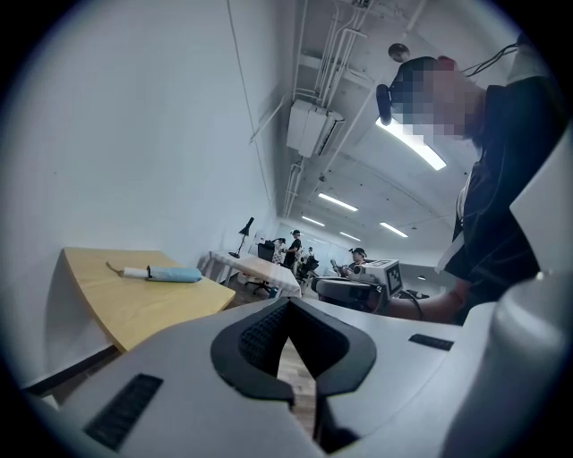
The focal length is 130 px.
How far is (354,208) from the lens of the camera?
358.9cm

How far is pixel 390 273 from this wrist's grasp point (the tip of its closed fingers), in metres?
0.219

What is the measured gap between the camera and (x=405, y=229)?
13.459 feet

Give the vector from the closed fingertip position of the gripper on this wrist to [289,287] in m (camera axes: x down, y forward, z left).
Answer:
(0.525, 1.166, -0.020)

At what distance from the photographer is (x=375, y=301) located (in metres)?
0.200

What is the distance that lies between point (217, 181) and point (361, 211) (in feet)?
16.841

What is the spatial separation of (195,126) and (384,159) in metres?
3.149

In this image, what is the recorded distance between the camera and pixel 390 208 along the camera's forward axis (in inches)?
149.62

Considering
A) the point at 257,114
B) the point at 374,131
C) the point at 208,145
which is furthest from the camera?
the point at 374,131

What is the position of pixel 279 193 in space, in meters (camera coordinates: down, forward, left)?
(-1.189, 4.411, 0.233)

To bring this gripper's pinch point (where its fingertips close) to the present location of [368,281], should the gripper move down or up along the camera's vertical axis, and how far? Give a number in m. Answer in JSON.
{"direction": "down", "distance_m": 0.050}

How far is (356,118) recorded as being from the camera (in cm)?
136.5

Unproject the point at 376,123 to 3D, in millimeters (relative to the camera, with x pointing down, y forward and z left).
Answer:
(-1288, 1220, -1091)

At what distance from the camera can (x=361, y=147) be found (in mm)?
2247

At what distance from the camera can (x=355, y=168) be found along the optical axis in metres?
2.972

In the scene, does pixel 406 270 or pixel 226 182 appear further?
pixel 406 270

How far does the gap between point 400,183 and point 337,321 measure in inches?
153.59

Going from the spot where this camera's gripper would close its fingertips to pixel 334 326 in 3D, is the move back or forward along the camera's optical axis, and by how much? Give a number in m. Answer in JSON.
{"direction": "back", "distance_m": 0.051}

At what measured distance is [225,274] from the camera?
220.1cm

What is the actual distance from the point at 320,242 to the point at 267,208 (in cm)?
246.8

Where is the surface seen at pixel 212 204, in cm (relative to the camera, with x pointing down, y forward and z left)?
(-23.8, 118.8, 70.7)

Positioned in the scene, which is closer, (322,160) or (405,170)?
(405,170)

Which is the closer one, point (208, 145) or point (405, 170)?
point (208, 145)

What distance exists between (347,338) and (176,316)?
1.731 feet

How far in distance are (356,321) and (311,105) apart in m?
2.347

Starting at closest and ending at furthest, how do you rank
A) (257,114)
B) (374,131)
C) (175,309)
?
(175,309) < (257,114) < (374,131)

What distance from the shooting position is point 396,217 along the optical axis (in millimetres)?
4044
